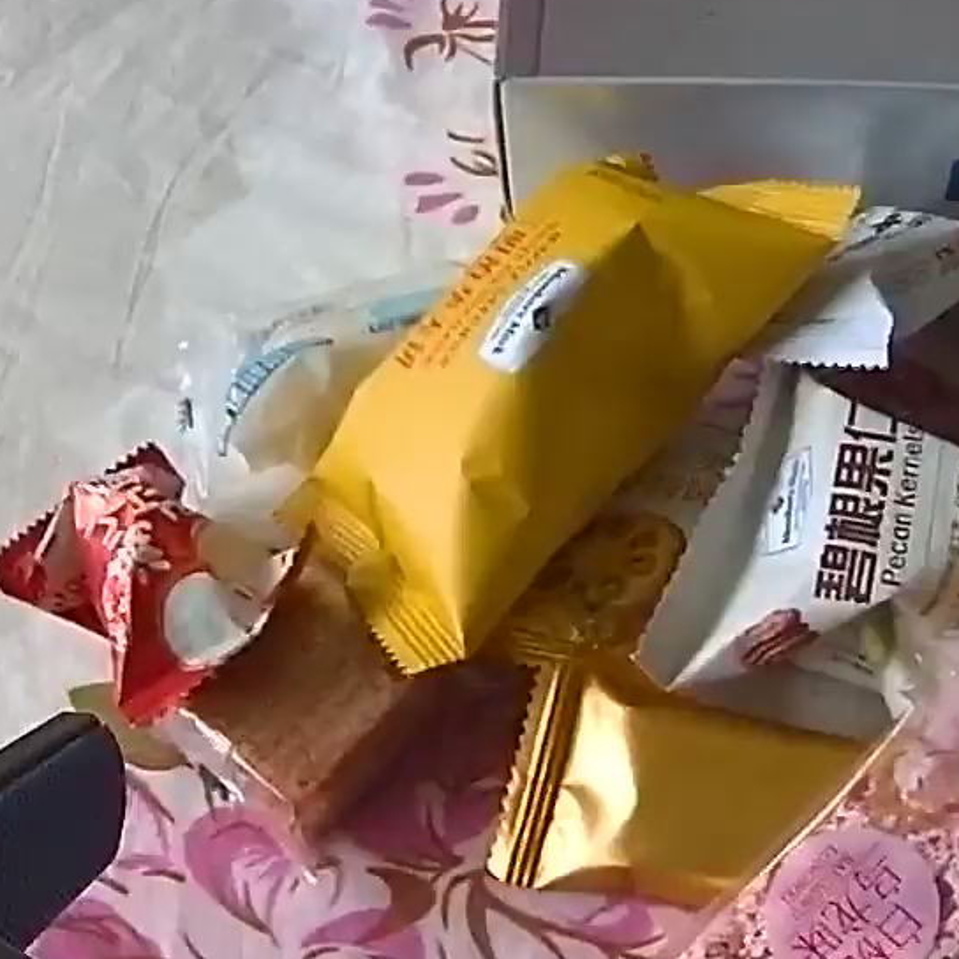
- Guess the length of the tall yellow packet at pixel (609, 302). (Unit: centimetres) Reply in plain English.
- Best guess, 10.4 centimetres.
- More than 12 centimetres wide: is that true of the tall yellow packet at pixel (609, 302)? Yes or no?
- no
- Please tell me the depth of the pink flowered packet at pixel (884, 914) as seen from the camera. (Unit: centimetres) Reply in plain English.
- About 18.7 centimetres from the camera.
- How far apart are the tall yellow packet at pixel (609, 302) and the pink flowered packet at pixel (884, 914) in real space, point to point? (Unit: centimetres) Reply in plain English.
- approx 11.7 centimetres
